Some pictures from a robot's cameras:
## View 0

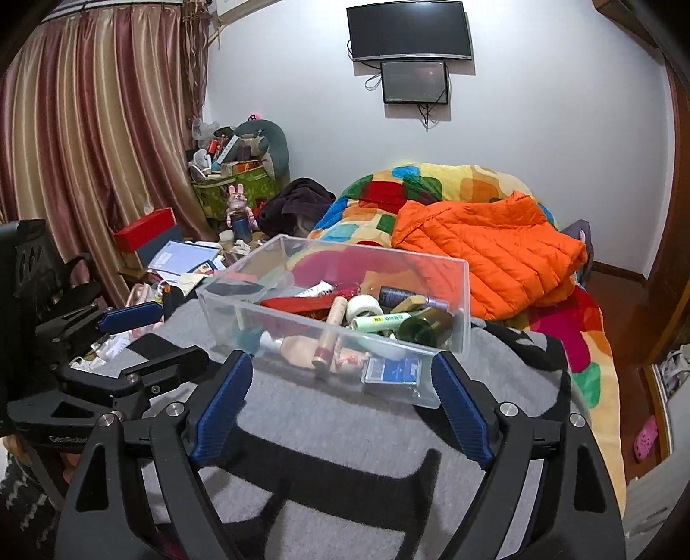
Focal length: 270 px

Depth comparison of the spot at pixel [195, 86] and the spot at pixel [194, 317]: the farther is the spot at pixel [195, 86].
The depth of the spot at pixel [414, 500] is 14 centimetres.
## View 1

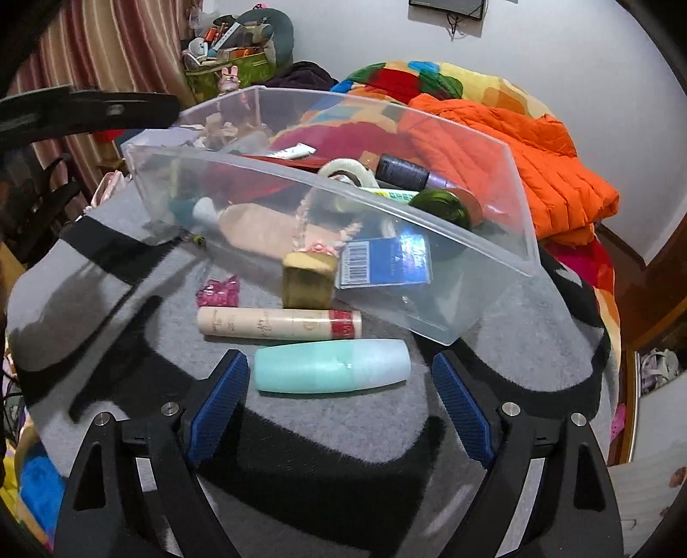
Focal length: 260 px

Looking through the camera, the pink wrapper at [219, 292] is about 14 centimetres away.
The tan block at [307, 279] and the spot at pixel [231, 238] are 7 centimetres apart.
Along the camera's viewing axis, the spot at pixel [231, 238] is 15 centimetres out.
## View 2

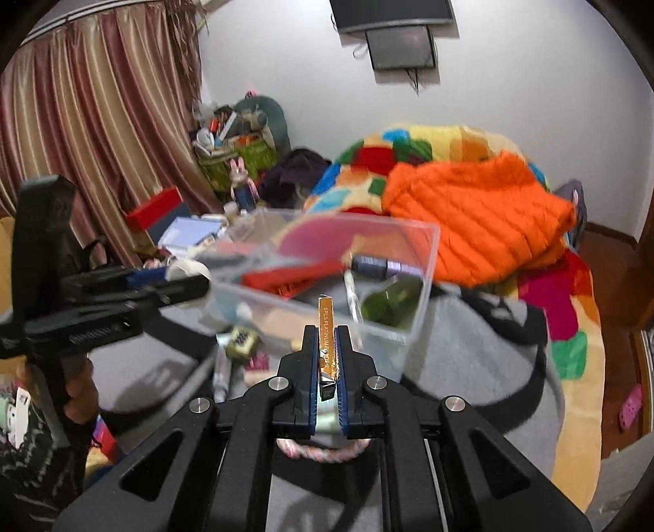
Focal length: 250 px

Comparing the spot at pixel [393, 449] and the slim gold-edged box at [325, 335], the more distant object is the slim gold-edged box at [325, 335].
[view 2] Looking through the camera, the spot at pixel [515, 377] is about 16 centimetres away.
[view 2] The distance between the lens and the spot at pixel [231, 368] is 23 centimetres.
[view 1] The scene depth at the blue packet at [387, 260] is 11 centimetres.
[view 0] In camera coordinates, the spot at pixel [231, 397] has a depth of 8 centimetres.
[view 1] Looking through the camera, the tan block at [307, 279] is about 12 centimetres away.
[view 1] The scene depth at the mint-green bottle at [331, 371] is 11 centimetres.
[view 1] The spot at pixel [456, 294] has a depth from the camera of 10 centimetres.
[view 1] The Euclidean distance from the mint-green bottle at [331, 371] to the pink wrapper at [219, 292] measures 8 centimetres.
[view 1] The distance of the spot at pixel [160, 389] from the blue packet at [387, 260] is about 13 centimetres.
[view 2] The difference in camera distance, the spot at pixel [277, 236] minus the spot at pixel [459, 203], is -8 centimetres.
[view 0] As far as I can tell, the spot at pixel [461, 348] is 18 centimetres from the camera.
